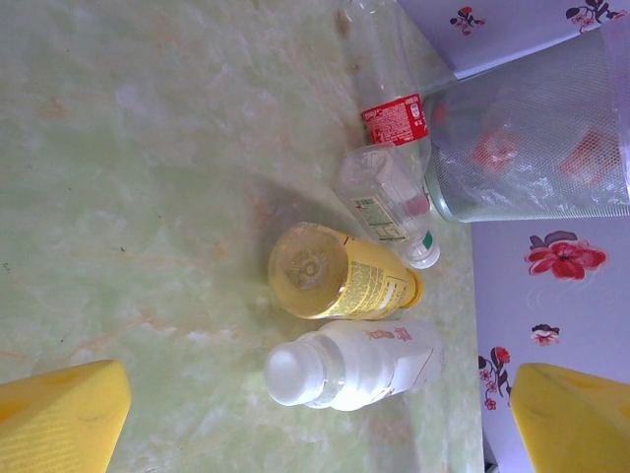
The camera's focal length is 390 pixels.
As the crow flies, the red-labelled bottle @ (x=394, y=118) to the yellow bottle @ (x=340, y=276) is 8.9 inches.
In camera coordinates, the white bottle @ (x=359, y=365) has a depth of 10.8 inches.
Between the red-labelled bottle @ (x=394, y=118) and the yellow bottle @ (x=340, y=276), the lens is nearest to the yellow bottle.
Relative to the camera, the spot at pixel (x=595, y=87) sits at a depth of 16.4 inches.
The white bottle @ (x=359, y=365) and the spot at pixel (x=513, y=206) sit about 15.5 inches from each other.
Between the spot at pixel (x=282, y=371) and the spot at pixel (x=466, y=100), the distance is 17.5 inches.
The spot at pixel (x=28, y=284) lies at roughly 7.0 inches from the camera.
